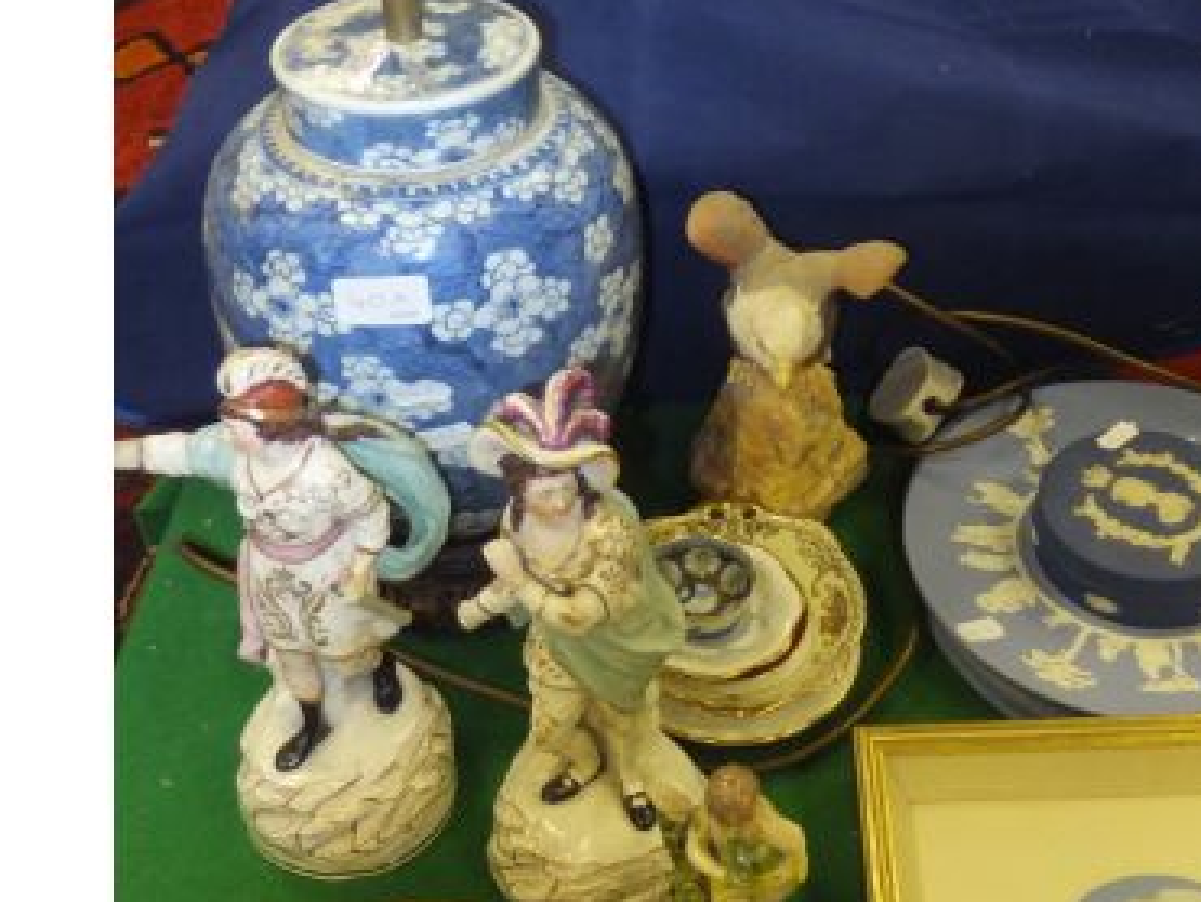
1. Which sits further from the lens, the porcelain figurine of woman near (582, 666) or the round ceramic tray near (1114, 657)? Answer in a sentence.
Of the two, the round ceramic tray near (1114, 657) and the porcelain figurine of woman near (582, 666), the farther is the round ceramic tray.
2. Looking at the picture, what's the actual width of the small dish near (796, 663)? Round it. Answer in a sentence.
The small dish near (796, 663) is approximately 12 centimeters in width.
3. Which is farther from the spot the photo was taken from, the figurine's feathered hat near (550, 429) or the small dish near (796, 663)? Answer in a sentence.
Of the figurine's feathered hat near (550, 429) and the small dish near (796, 663), the more distant from the viewpoint is the small dish.
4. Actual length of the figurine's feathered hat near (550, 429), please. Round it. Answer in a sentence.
Measured end to end, the figurine's feathered hat near (550, 429) is approximately 6 centimeters.
